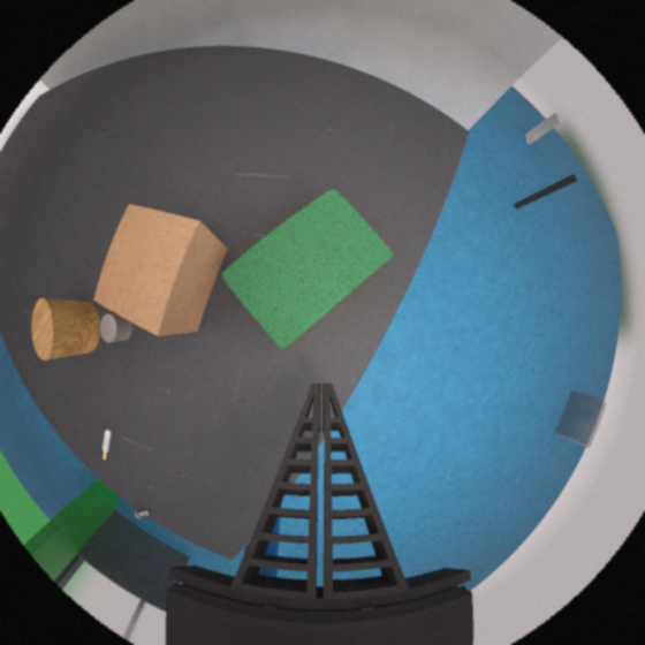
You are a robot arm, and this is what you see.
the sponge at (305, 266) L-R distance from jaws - Left: 0.4 in
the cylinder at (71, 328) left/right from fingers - Left: 8.4 in
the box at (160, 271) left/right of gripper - Left
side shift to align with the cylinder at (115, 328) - Left: 6.6 in
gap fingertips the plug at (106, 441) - 9.6 in
